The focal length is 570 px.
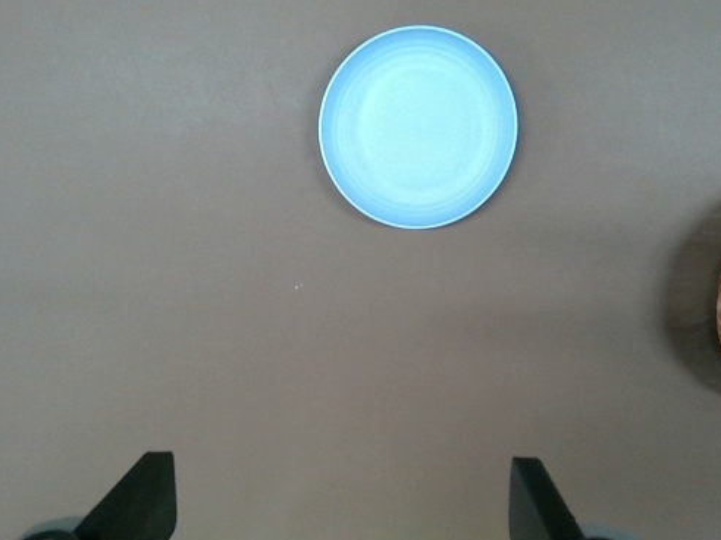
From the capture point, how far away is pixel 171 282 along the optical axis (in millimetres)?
652

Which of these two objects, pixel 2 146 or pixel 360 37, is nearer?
pixel 360 37

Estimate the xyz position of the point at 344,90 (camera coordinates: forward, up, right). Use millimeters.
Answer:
(578, 182, -16)

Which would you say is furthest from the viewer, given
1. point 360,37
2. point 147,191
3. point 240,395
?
point 240,395

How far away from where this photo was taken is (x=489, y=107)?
57.3 centimetres

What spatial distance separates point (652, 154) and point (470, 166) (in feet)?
0.623

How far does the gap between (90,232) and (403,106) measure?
37.5 centimetres

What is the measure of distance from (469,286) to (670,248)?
21.9 cm

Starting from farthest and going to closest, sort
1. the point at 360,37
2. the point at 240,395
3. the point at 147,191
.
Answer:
the point at 240,395, the point at 147,191, the point at 360,37

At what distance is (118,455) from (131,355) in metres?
0.134

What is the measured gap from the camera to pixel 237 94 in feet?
1.976

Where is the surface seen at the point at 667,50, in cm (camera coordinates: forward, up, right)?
(55.8, 22.0, 30.7)

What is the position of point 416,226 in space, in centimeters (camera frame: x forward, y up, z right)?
(59.3, 4.5, 5.8)

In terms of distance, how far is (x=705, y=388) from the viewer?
2.057 feet

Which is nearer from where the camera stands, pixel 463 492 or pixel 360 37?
pixel 360 37

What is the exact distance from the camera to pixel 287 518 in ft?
2.312

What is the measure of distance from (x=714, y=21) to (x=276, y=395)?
608mm

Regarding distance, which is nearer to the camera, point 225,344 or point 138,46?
point 138,46

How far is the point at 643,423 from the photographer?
641mm

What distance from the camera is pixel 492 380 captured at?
0.645 meters

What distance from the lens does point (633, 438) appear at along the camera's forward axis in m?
0.646

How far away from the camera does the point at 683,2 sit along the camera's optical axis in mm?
547

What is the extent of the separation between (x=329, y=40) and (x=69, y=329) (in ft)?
1.455
